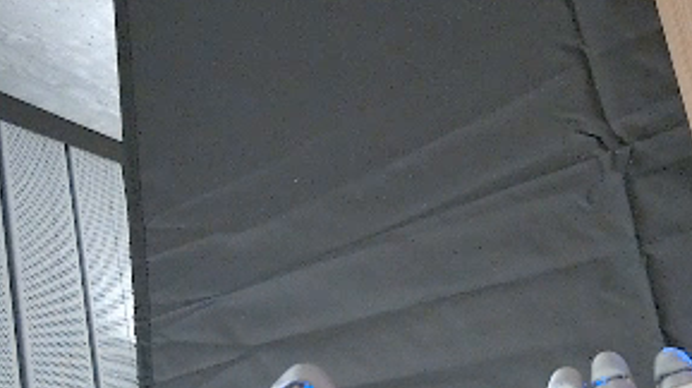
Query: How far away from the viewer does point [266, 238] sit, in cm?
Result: ~82.8 cm.
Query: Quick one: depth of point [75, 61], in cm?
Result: ~165.8 cm.
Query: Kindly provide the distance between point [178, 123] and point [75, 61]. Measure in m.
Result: ~0.812 m.
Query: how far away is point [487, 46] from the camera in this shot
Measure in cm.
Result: ~69.2 cm.
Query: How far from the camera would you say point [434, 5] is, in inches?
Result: ~29.8 in.
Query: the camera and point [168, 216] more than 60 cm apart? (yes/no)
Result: Yes.
